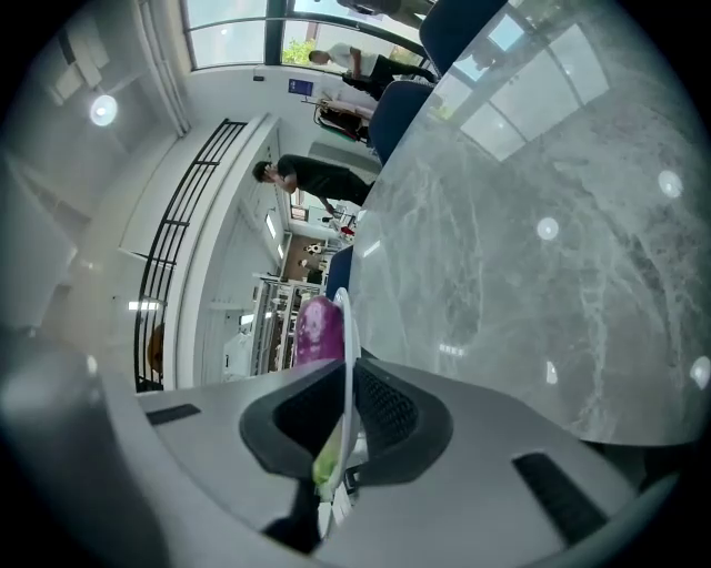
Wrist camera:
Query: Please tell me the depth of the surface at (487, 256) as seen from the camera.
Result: 167 mm.
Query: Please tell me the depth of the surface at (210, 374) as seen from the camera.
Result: 2533 mm.
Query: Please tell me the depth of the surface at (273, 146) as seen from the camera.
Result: 3224 mm.
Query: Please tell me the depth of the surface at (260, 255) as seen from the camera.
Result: 4608 mm.
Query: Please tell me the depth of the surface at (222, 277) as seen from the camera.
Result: 2838 mm.
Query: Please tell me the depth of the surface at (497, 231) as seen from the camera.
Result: 156 mm.
